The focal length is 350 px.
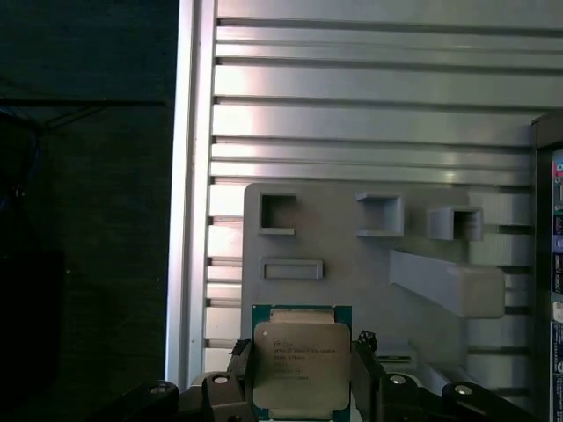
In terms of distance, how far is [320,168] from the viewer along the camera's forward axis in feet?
1.13

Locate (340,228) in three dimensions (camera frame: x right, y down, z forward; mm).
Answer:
(58, 12, 335)

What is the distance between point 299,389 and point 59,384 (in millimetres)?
1358

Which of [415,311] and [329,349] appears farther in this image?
[415,311]

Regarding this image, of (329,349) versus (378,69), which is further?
(378,69)

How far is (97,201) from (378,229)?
1124 millimetres

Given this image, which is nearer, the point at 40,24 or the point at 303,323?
the point at 303,323

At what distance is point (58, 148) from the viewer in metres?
1.20

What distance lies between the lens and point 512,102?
0.34 meters

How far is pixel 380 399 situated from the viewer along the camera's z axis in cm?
10.5

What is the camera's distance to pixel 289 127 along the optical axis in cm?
34.4

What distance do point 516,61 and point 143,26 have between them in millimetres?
1237

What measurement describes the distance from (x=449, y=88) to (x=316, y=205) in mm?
179

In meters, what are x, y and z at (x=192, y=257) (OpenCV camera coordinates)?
(-0.087, 0.041, 0.343)

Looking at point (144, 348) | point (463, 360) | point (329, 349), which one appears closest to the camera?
point (329, 349)

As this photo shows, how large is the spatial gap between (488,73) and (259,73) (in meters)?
0.23

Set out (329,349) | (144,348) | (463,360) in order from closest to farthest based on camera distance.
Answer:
1. (329,349)
2. (463,360)
3. (144,348)

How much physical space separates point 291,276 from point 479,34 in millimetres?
306

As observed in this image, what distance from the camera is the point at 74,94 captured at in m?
1.21

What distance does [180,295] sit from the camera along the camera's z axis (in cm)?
33.8

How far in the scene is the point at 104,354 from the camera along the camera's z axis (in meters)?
1.17

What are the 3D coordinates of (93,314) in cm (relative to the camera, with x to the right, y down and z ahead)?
(-63.3, 33.4, 117.2)

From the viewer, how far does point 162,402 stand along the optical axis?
10.1 centimetres
